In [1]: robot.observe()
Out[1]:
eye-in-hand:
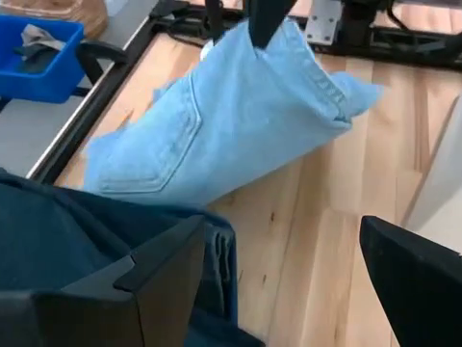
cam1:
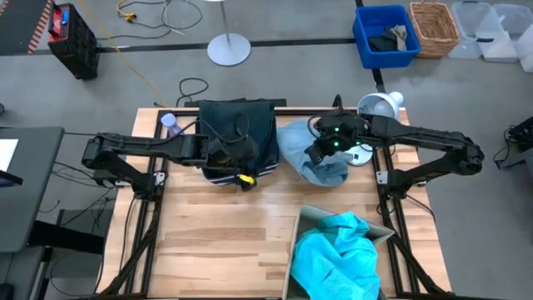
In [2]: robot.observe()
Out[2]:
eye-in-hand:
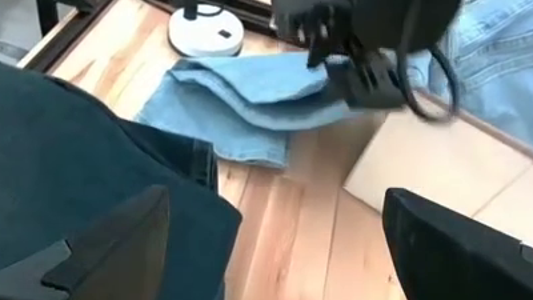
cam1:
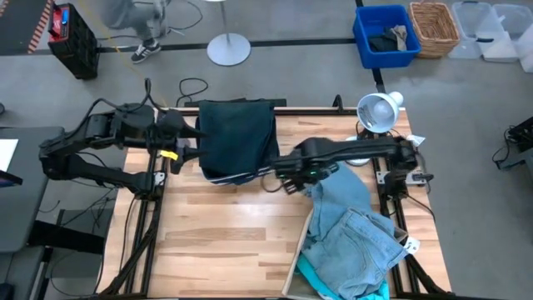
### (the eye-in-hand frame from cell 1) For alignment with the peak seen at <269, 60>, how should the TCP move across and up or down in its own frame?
0.2 centimeters to the left, 5.7 centimeters up

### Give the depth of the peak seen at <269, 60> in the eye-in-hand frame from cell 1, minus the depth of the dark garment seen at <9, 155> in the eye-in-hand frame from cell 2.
-13.1 centimeters

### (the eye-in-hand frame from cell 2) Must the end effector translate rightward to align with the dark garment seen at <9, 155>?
No

